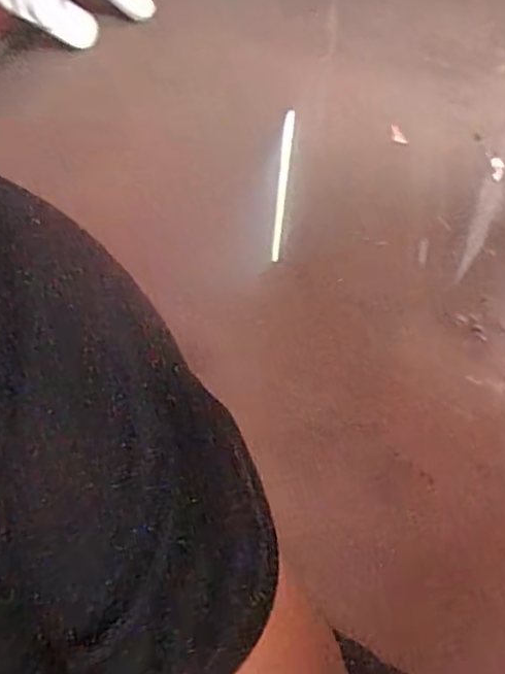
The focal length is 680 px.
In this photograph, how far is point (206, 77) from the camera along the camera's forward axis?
1537mm

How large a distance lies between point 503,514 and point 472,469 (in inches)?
2.91

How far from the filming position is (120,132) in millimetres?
1501

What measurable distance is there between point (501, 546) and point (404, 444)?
189mm

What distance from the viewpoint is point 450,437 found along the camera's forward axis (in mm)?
1002

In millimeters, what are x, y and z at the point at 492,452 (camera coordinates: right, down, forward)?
(351, 169, 984)

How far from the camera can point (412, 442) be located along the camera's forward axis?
1004 millimetres

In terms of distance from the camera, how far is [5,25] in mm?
1239

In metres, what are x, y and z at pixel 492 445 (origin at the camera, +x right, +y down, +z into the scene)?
(0.352, 0.160, 0.988)

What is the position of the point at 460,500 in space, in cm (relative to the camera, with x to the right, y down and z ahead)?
(29.6, 23.2, 96.3)

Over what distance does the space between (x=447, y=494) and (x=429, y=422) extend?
108 millimetres

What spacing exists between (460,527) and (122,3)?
1.125m

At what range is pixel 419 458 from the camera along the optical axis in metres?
0.993

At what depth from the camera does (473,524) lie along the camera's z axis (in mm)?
947

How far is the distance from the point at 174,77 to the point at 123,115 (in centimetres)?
13.9

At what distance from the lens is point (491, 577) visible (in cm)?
91.0

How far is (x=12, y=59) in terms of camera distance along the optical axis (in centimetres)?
128.9
